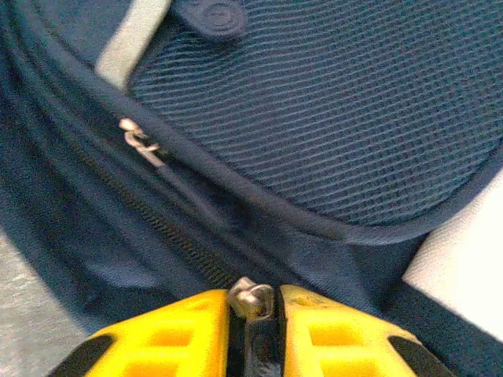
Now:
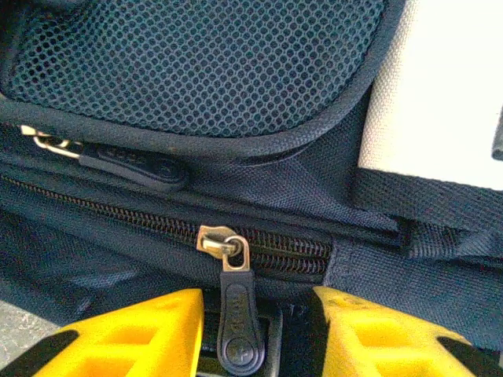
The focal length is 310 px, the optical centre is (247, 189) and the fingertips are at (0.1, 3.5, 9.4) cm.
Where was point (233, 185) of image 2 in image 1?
[279, 244]
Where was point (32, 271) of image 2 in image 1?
[60, 244]
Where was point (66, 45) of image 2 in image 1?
[194, 70]
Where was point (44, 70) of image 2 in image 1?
[167, 84]
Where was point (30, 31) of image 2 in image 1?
[170, 48]
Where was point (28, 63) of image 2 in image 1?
[157, 73]
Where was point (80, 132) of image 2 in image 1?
[175, 149]
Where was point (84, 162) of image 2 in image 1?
[161, 173]
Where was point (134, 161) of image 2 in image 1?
[202, 189]
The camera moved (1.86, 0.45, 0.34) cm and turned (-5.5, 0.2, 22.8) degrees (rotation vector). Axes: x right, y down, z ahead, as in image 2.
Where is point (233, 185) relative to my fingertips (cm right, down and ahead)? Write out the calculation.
Same point in image 1: (279, 244)
Lens distortion: small
Corrected for the turn = (279, 244) rotated by (5.5, -0.2, -22.8) degrees = (290, 198)
Shift in x = 290 − 233 = 57 px
Pixels from centre = 290 − 247 = 43 px
Depth = (focal length × move right − pixels from centre × move ahead) / shift = (310 × 1.86 − 43 × 0.34) / 57 = (576.6 − 14.62) / 57 = 561.98 / 57 = 9.9 cm
Right of the camera = (x − centre x) × depth / focal length = (233 − 247) × 9.9 / 310 = -0.4 cm
Down from the camera = (y − centre y) × depth / focal length = (185 − 189) × 9.9 / 310 = -0.1 cm
Offset = (right, down, depth) − fingertips = (-0.4, -0.1, 9.9) − (0.1, 3.5, 9.4) = (-0.5, -3.6, 0.5) cm
Between the fingers? no
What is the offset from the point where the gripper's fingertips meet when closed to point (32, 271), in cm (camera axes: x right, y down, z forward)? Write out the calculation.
Same point in image 1: (60, 244)
Lens distortion: small
Corrected for the turn = (60, 244) rotated by (5.5, -0.2, -22.8) degrees = (92, 281)
Shift in x = 92 − 32 = 60 px
Pixels from centre = 92 − 247 = -155 px
Depth = (focal length × move right − pixels from centre × move ahead) / shift = (310 × 1.86 − (-155) × 0.34) / 60 = (576.6 − (-52.7)) / 60 = 629.3 / 60 = 10.5 cm
Right of the camera = (x − centre x) × depth / focal length = (32 − 247) × 10.5 / 310 = -7.3 cm
Down from the camera = (y − centre y) × depth / focal length = (271 − 189) × 10.5 / 310 = 2.8 cm
Offset = (right, down, depth) − fingertips = (-7.3, 2.8, 10.5) − (0.1, 3.5, 9.4) = (-7.4, -0.7, 1.1) cm
Between the fingers? no
